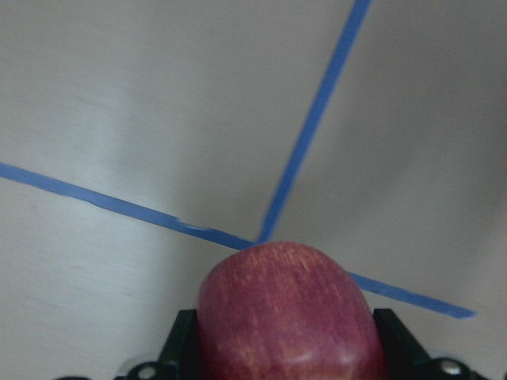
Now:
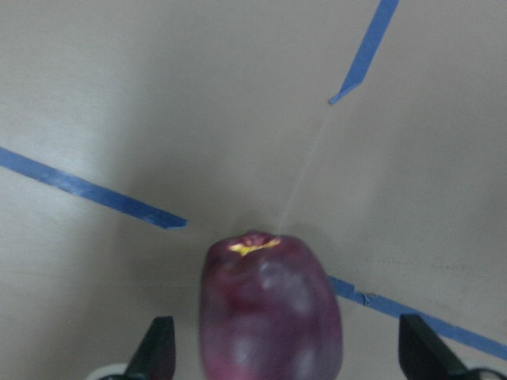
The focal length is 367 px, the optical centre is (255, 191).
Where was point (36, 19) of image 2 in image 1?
[392, 185]
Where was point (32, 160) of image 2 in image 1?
[378, 280]
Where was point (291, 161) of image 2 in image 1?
out of view
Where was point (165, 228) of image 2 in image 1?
[465, 317]
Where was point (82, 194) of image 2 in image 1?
[411, 299]
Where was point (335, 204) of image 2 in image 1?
out of view
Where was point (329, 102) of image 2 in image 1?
out of view
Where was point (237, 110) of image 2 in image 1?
out of view
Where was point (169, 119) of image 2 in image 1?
[478, 245]
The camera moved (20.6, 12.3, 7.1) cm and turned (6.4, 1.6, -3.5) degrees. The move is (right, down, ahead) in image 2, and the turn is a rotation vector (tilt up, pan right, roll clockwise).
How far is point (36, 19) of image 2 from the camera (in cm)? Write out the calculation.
Match in image 1: (392, 185)
Lens distortion: small
With the camera's turn undone = (392, 185) rotated by (-6.4, -1.6, 3.5) degrees = (380, 234)
Shift in x = 380 - 36 = 344 px
Pixels from centre = 380 - 255 = 125 px
Depth = (focal length × move right - pixels from centre × move ahead) / shift = (367 × 20.6 - 125 × 7.1) / 344 = (7560.2 - 887.5) / 344 = 6672.7 / 344 = 19.4 cm
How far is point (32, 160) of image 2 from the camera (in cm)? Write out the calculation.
Match in image 1: (378, 280)
Lens distortion: small
With the camera's turn undone = (378, 280) rotated by (-6.4, -1.6, 3.5) degrees = (364, 331)
Shift in x = 364 - 32 = 332 px
Pixels from centre = 364 - 255 = 109 px
Depth = (focal length × move right - pixels from centre × move ahead) / shift = (367 × 20.6 - 109 × 7.1) / 332 = (7560.2 - 773.9) / 332 = 6786.3 / 332 = 20.4 cm
